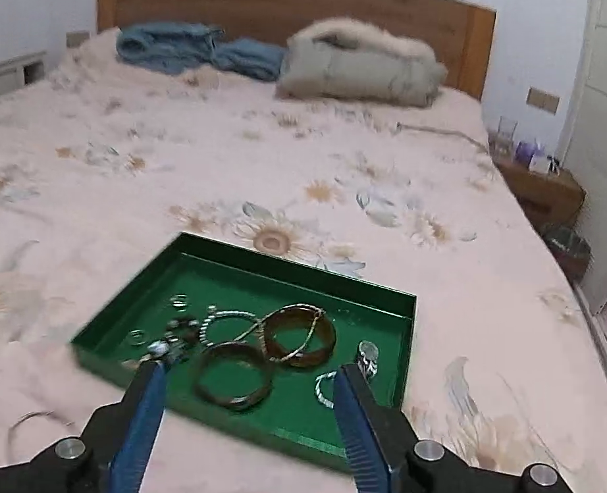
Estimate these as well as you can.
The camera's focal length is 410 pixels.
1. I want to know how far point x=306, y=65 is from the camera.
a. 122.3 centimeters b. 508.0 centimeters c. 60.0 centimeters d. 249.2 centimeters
a.
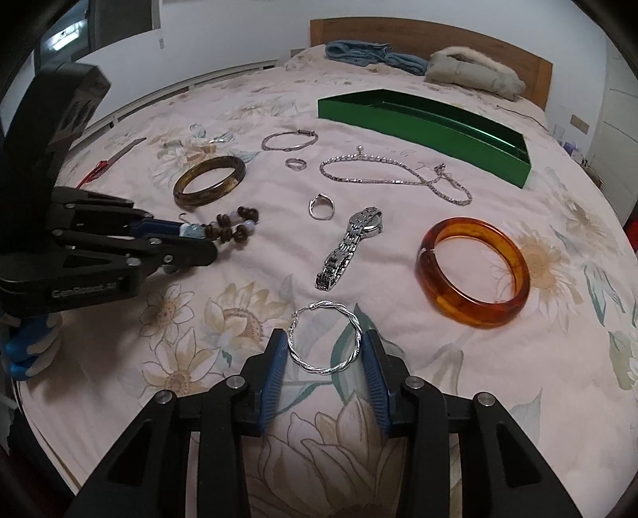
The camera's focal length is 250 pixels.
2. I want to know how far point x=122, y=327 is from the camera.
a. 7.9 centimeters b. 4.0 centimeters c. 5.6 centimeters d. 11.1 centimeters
d.
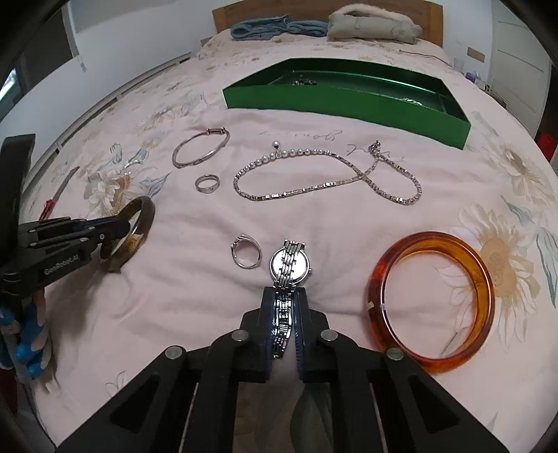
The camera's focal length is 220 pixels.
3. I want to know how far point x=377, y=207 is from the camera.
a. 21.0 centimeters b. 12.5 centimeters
b.
